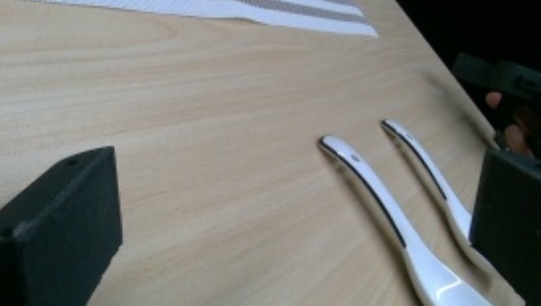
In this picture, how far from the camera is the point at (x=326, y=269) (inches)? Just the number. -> 7.1
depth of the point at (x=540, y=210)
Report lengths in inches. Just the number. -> 3.1
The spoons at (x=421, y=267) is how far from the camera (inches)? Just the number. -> 8.3
